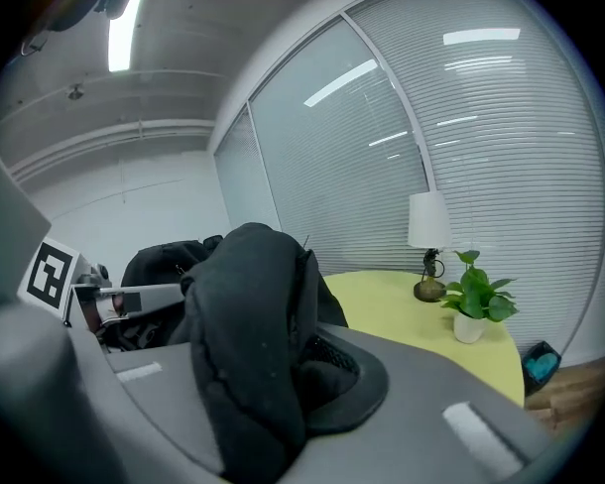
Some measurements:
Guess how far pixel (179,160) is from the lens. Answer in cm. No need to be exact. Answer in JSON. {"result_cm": 172}
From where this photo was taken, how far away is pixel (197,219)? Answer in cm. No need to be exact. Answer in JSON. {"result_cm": 190}
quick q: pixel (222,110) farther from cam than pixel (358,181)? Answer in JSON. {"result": true}
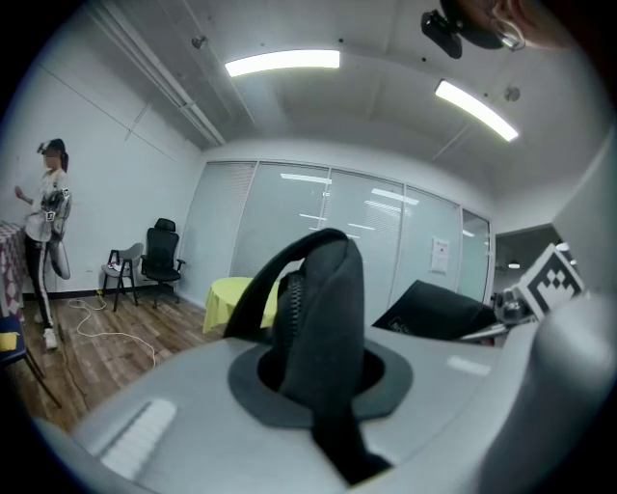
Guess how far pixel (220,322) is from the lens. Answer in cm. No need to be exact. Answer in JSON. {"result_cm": 85}
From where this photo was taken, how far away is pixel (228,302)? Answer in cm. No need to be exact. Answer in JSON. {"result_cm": 87}
